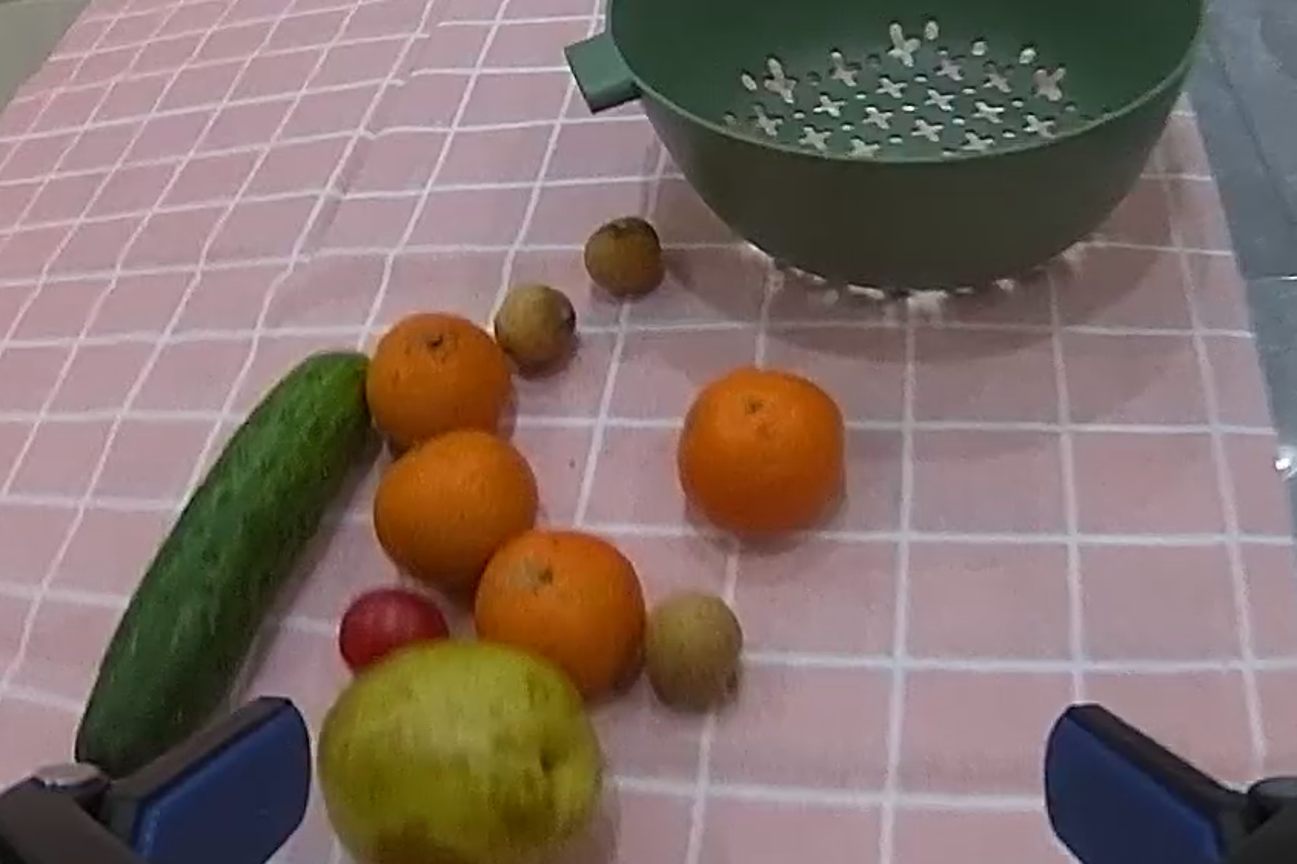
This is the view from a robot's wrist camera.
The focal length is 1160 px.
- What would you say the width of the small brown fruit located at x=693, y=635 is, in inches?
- 0.9 in
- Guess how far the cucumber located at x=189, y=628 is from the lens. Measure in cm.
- 29.7 cm
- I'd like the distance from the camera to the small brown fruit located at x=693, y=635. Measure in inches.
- 11.1 in
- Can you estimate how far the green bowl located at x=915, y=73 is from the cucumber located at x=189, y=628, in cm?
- 33.7 cm
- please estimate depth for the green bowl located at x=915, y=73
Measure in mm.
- 441 mm
